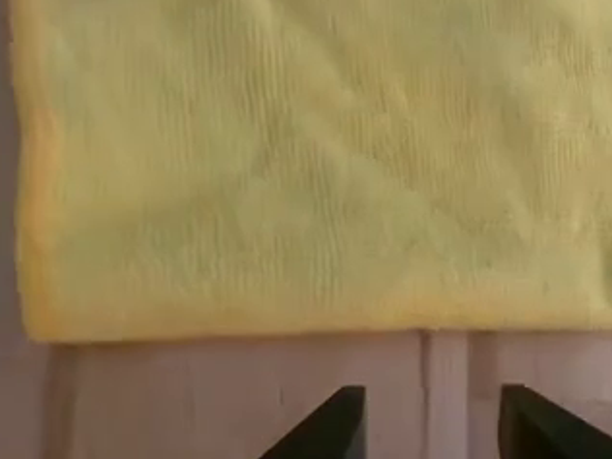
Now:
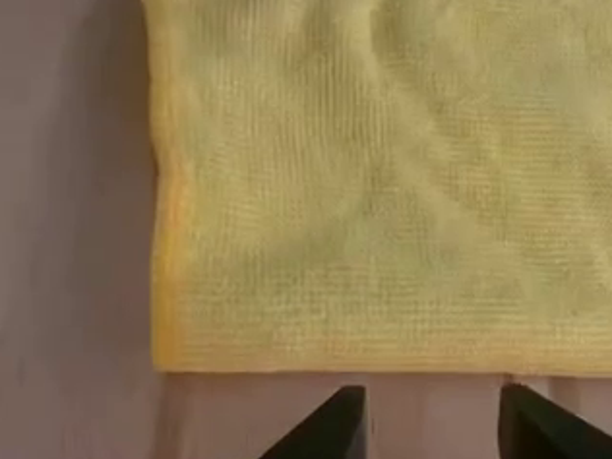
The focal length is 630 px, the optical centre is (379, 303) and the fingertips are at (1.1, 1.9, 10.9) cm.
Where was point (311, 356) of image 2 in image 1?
[203, 320]
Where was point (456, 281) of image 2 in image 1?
[360, 236]
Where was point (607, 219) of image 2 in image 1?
[521, 166]
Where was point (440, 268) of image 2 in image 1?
[343, 222]
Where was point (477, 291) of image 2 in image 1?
[384, 245]
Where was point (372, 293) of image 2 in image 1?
[269, 252]
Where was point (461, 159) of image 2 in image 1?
[365, 108]
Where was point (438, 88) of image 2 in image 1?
[339, 33]
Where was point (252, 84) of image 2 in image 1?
[131, 31]
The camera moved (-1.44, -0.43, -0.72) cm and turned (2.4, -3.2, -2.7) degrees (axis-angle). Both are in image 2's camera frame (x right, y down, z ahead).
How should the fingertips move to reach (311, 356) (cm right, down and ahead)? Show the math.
Match in image 1: (203, 320)
Lens distortion: small
With the camera's turn undone = (203, 320) rotated by (-2.4, 3.2, 2.7) degrees = (239, 339)
Disparity in x = 239 − 311 = -72 px
Pixels from centre = 239 − 379 = -140 px
Depth = (focal length × move right − pixels from centre × move ahead) ÷ disparity = (630 × (-1.44) − (-140) × (-0.72)) ÷ (-72) = (-907.2 − 100.8) ÷ (-72) = -1008 ÷ (-72) = 14.0 cm
Right of the camera = (x − centre x) × depth ÷ focal length = (311 − 379) × 14.0 ÷ 630 = -1.5 cm
Down from the camera = (y − centre y) × depth ÷ focal length = (356 − 303) × 14.0 ÷ 630 = 1.2 cm
Offset = (right, down, depth) − fingertips = (-1.5, 1.2, 14.0) − (1.1, 1.9, 10.9) = (-2.6, -0.7, 3.1) cm
Between the fingers? no
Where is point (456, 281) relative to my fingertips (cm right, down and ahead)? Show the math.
Match in image 1: (360, 236)
Lens distortion: small
With the camera's turn undone = (360, 236) rotated by (-2.4, 3.2, 2.7) degrees = (398, 263)
Disparity in x = 398 − 456 = -58 px
Pixels from centre = 398 − 379 = 19 px
Depth = (focal length × move right − pixels from centre × move ahead) ÷ disparity = (630 × (-1.44) − 19 × (-0.72)) ÷ (-58) = (-907.2 − (-13.68)) ÷ (-58) = -893.52 ÷ (-58) = 15.4 cm
Right of the camera = (x − centre x) × depth ÷ focal length = (456 − 379) × 15.4 ÷ 630 = 1.9 cm
Down from the camera = (y − centre y) × depth ÷ focal length = (281 − 303) × 15.4 ÷ 630 = -0.5 cm
Offset = (right, down, depth) − fingertips = (1.9, -0.5, 15.4) − (1.1, 1.9, 10.9) = (0.8, -2.4, 4.5) cm
Between the fingers? no
